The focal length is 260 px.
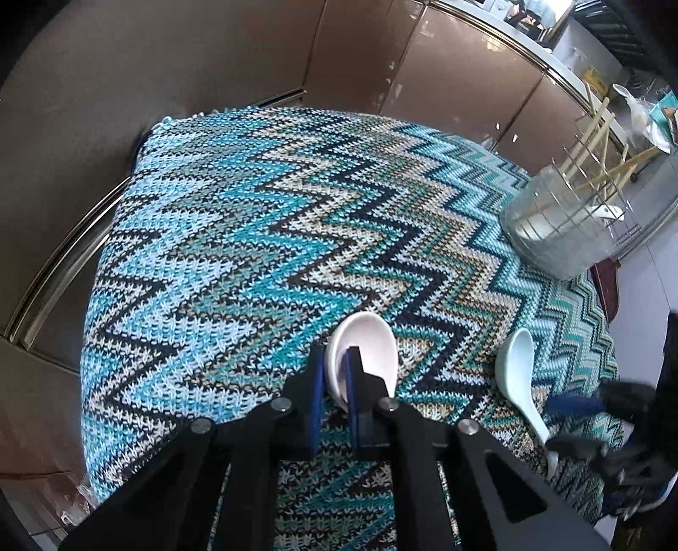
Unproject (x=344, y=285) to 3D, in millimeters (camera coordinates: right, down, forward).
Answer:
(5, 0, 152)

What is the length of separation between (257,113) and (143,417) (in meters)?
0.271

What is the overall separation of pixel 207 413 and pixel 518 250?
0.936 ft

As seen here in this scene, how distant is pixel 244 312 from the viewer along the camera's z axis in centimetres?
13.1

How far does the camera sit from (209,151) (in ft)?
0.590

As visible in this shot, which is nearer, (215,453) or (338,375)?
(215,453)

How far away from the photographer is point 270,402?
8.1 centimetres

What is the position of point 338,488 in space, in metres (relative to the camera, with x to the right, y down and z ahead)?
(0.001, 0.101, 0.100)

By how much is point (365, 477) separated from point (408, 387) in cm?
5.6

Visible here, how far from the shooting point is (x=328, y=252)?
6.30 inches

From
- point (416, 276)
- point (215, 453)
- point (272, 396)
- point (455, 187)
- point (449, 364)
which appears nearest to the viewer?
point (215, 453)

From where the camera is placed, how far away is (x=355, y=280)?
155 mm

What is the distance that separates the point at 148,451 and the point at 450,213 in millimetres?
275

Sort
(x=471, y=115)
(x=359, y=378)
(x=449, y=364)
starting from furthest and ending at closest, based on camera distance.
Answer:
(x=471, y=115) > (x=449, y=364) > (x=359, y=378)

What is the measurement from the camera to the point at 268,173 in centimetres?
17.9

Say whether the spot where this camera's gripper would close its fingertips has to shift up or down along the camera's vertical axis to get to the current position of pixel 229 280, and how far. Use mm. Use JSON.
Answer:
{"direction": "up", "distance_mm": 37}

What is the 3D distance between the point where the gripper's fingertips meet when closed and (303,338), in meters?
0.018

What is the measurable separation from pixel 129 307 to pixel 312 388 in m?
0.114

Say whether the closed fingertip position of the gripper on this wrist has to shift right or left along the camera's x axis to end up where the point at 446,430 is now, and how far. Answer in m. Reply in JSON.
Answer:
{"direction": "right", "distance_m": 0.036}

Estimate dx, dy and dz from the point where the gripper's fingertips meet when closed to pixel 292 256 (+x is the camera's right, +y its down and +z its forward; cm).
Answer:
(-2.5, -5.2, 2.2)

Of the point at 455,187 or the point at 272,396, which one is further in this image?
the point at 455,187

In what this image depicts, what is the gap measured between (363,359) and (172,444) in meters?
0.088

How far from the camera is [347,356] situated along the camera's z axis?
0.109 m

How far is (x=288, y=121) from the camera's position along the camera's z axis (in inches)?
8.55

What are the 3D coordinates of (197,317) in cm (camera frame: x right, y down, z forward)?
(-7.3, 1.7, 12.3)

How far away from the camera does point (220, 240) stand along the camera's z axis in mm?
146
